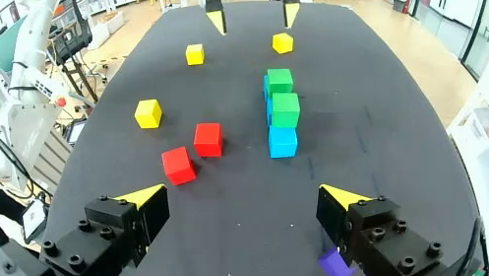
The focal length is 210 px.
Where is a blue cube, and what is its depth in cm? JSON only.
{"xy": [281, 137], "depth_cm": 23.8}
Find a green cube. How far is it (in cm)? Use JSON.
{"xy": [286, 109], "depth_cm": 22.8}
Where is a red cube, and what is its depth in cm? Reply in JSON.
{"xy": [208, 139], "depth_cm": 24.0}
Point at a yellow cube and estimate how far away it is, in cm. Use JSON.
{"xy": [149, 112], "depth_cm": 27.1}
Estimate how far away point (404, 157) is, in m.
0.239
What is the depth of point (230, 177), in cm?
23.9
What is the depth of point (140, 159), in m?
0.255
